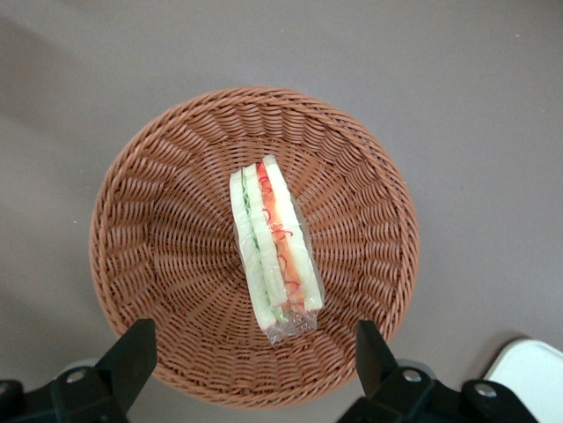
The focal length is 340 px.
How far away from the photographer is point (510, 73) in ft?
1.13

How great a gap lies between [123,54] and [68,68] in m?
0.06

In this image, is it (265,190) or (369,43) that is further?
(369,43)

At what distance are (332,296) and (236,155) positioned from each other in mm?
171

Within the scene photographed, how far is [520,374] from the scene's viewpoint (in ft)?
1.25

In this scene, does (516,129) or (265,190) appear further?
(516,129)

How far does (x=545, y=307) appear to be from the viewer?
37.5 centimetres

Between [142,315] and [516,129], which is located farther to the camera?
[516,129]

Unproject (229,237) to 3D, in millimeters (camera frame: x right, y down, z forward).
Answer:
(-54, 21, 336)

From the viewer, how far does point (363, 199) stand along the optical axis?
334 millimetres

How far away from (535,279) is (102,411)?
431mm

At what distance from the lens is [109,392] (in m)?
0.11

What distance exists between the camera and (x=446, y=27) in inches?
13.26

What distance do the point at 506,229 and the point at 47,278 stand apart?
1.604 feet

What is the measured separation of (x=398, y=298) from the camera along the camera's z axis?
11.93 inches

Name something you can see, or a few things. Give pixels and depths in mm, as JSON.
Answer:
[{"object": "wrapped sandwich", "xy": [272, 243], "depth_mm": 254}, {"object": "basket", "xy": [159, 238], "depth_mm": 341}]

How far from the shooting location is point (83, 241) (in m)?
0.35

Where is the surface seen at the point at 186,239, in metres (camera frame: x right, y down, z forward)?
(-0.097, 0.023, 0.340)
